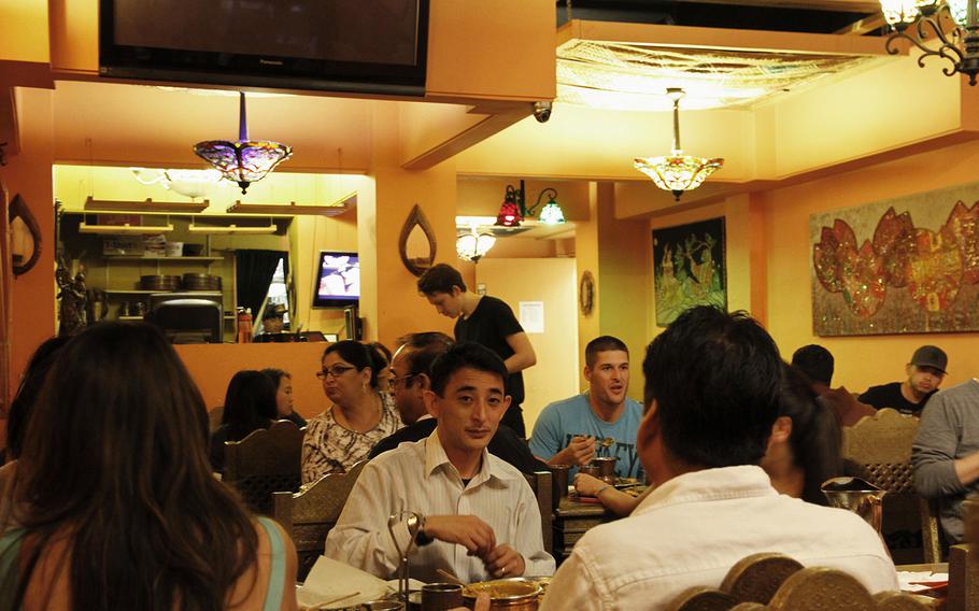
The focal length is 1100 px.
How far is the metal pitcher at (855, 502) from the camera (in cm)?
254.9
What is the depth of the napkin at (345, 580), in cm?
252.9
